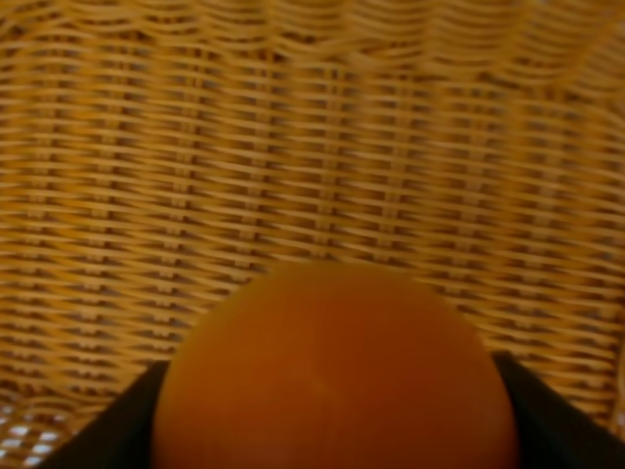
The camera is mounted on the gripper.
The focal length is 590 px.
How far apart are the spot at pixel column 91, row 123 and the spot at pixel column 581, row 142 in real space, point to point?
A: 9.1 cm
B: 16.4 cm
B: 16.4 cm

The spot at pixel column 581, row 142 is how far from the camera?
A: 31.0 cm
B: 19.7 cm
B: 19.7 cm

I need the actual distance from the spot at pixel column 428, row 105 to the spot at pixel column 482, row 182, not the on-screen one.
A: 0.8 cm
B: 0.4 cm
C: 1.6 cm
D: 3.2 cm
D: 3.2 cm

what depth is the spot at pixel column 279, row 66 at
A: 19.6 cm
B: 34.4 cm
A: 19.6 cm

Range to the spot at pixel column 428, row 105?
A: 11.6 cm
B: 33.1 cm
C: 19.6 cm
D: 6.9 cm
C: 19.6 cm

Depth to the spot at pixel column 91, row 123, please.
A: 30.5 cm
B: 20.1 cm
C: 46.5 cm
B: 20.1 cm

